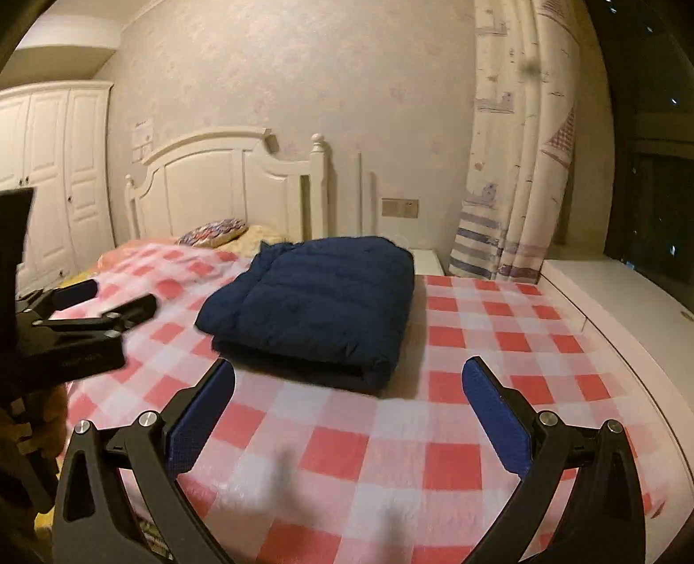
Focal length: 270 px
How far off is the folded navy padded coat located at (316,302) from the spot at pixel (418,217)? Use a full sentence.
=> The distance of the spot at pixel (418,217) from the folded navy padded coat located at (316,302) is about 109.3 cm.
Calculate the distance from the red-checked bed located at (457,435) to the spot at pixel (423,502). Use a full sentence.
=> The direct distance between the red-checked bed located at (457,435) and the spot at pixel (423,502) works out to 8.0 cm.
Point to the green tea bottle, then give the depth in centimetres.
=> This photo doesn't show any green tea bottle.
